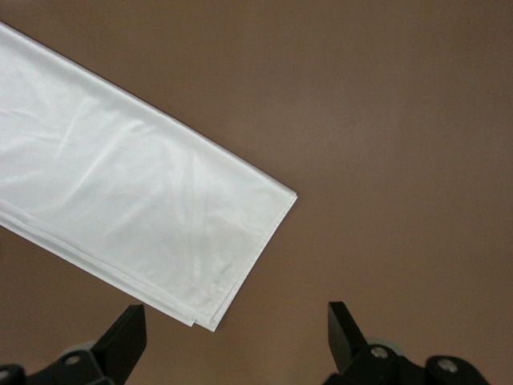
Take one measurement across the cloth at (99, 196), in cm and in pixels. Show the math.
True size ≈ 36.0 cm
Endpoints: (65, 259), (150, 107)
Size in pixels = √((150 - 65)² + (259 - 107)²) = 174 px
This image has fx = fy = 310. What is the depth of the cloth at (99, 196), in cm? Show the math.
Depth = focal length × true size / size in pixels = 310 × 36.0 / 174 = 64.1 cm
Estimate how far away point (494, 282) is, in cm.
64.2
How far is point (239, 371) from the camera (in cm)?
67.1
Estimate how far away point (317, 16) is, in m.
0.586
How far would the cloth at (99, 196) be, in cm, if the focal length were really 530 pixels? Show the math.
Depth = focal length × true size / size in pixels = 530 × 36.0 / 174 = 109.7 cm
